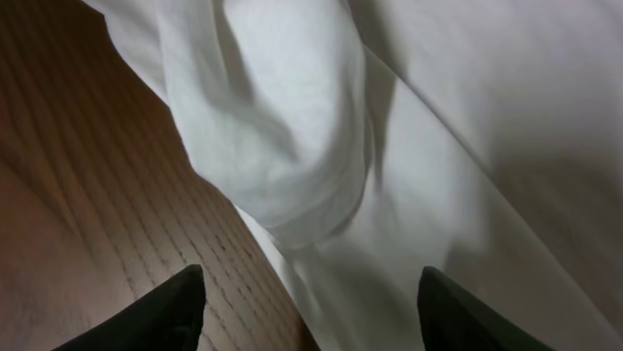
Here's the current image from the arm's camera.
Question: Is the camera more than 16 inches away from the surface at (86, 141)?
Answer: no

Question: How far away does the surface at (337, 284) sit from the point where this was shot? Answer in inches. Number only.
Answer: 5.5

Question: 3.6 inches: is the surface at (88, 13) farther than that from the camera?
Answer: yes

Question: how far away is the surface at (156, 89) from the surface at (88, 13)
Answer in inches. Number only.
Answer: 3.0

